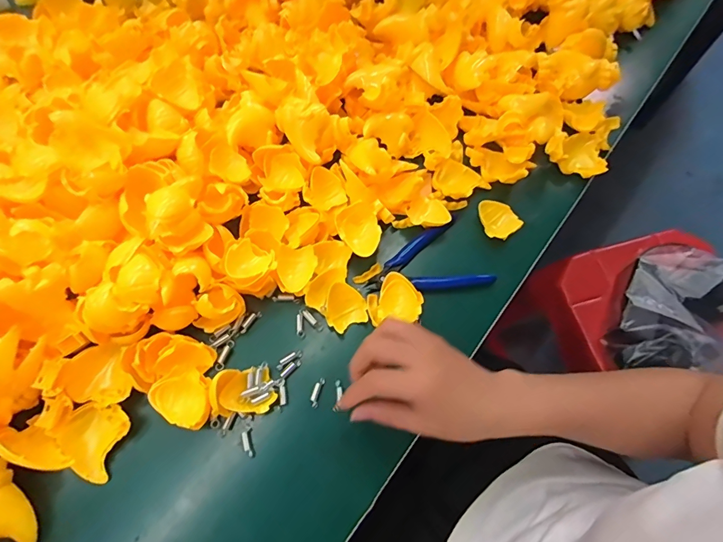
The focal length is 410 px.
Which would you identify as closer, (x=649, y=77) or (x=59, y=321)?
(x=59, y=321)

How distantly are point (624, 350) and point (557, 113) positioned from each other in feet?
1.18

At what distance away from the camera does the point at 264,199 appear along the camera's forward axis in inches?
15.79

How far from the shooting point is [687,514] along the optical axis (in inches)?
8.55

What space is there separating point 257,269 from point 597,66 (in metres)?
0.43

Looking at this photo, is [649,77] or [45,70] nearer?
[45,70]

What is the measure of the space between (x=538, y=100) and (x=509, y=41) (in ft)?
0.28

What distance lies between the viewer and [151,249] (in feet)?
1.12

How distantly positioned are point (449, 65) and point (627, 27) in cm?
26.6

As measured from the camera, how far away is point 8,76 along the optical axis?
0.47 meters

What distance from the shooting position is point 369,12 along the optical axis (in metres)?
0.46

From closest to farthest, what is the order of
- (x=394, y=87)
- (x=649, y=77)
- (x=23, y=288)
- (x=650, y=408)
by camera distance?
(x=23, y=288), (x=650, y=408), (x=394, y=87), (x=649, y=77)

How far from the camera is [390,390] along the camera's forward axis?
294 millimetres

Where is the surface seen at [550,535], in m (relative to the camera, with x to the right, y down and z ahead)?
(0.147, 0.207, 0.320)

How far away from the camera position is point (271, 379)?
0.36 meters

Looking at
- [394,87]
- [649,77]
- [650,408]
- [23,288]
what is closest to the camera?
[23,288]

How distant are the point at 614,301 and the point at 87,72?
76.9cm

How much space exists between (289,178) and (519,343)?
71.7 centimetres

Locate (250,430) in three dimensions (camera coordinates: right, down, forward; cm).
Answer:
(-9.6, 13.8, 35.3)

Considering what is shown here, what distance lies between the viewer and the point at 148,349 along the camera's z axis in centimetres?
34.5

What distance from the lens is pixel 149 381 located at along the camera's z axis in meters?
0.35

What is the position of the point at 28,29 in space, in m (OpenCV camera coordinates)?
(-0.388, -0.280, 0.476)

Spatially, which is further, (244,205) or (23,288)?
(244,205)
